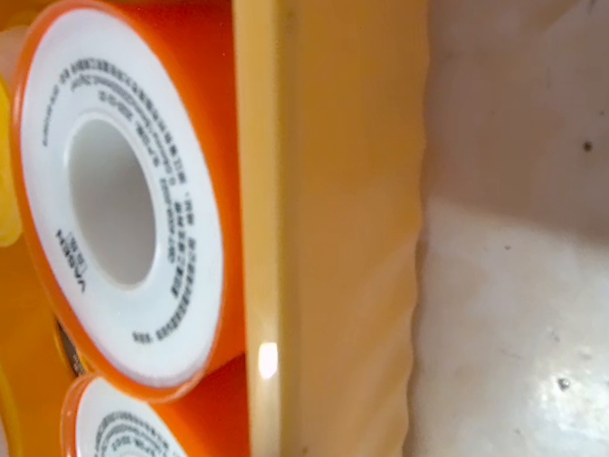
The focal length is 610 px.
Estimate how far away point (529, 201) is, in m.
0.12
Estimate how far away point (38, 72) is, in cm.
12.4
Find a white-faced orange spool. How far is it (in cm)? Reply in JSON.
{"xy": [127, 116], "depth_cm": 10.8}
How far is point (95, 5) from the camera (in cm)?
10.6
